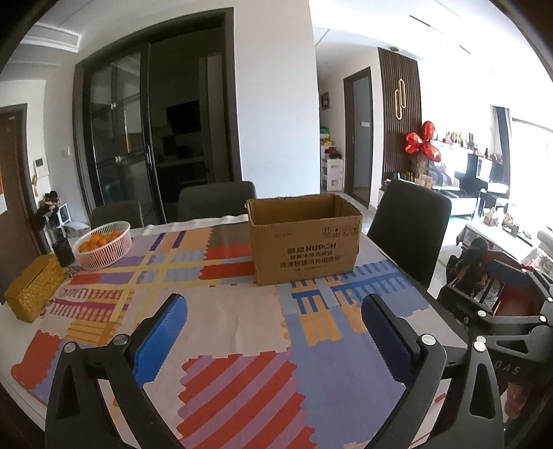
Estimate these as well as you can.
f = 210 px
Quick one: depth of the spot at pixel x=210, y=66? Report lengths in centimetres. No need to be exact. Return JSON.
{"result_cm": 126}

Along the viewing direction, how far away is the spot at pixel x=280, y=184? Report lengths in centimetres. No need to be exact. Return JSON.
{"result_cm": 159}

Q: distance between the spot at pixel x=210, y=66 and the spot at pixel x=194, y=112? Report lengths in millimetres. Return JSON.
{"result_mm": 504}

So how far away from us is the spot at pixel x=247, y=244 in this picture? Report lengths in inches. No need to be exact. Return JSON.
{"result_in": 25}

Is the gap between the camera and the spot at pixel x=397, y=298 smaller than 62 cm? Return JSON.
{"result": true}

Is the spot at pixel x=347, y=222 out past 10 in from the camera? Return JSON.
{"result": true}

